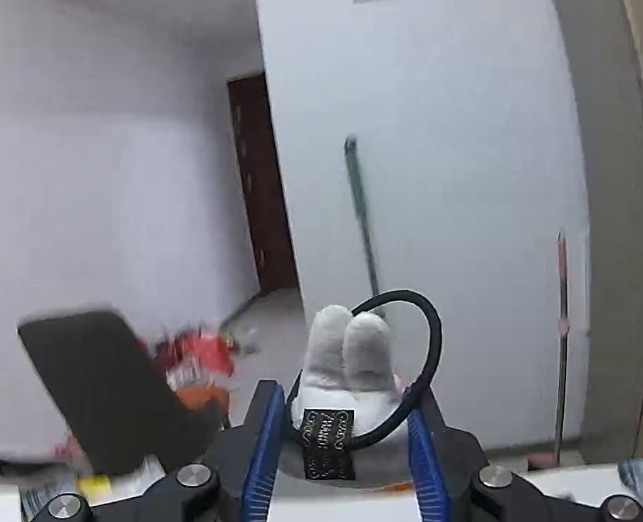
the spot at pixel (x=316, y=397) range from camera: 11 cm
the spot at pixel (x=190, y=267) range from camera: 316 cm
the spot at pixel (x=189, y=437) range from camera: 106 cm
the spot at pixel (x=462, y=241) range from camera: 129 cm
